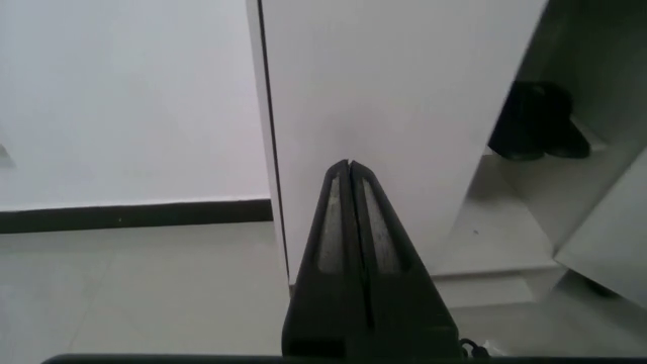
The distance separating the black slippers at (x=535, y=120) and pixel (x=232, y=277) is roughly six hundred fifty-seven millimetres.
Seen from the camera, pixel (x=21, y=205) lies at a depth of seven hundred sixty-five millimetres.
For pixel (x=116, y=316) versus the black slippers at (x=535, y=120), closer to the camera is the black slippers at (x=535, y=120).
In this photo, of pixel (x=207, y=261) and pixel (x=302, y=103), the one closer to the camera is pixel (x=302, y=103).
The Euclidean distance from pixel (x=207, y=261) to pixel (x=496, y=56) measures six hundred ninety-seven millimetres.
